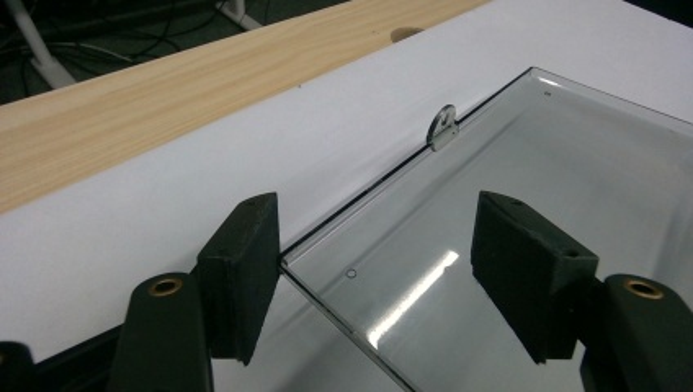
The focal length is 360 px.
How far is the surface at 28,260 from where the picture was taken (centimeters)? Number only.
11.9
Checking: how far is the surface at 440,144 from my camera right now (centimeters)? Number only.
18.9
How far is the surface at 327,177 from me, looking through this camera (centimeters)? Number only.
16.3
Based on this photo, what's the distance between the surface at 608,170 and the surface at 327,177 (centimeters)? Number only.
15.9
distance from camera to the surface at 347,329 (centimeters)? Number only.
10.4
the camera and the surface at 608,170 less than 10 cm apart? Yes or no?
No.
